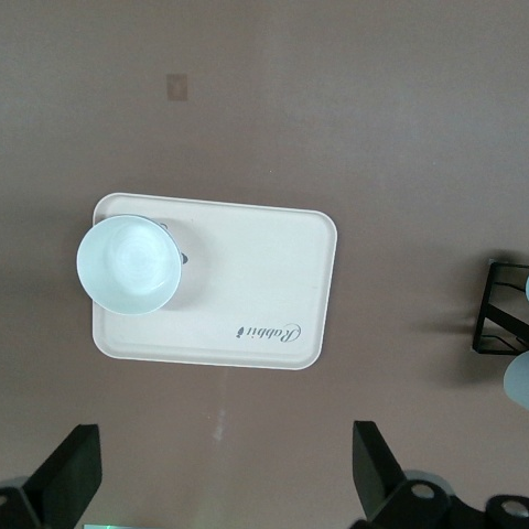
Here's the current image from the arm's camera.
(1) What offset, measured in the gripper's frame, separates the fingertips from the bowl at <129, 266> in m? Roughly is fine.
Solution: 0.15m to the left, 0.03m up, 0.37m forward
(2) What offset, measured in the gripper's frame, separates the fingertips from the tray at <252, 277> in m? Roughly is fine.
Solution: 0.01m to the right, 0.02m up, 0.40m forward
